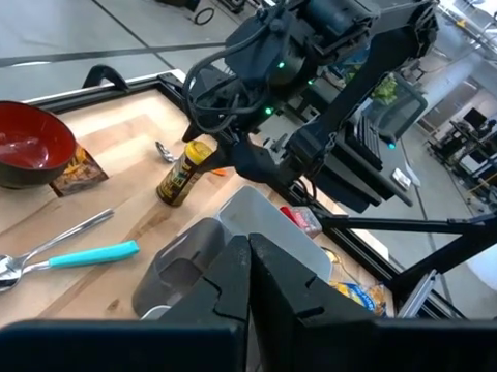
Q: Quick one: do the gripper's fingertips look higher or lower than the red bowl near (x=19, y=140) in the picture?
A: lower
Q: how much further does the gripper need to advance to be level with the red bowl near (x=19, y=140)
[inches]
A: 12.2
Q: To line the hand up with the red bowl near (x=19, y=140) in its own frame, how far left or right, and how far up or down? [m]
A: 0.254 to the left; 0.028 down
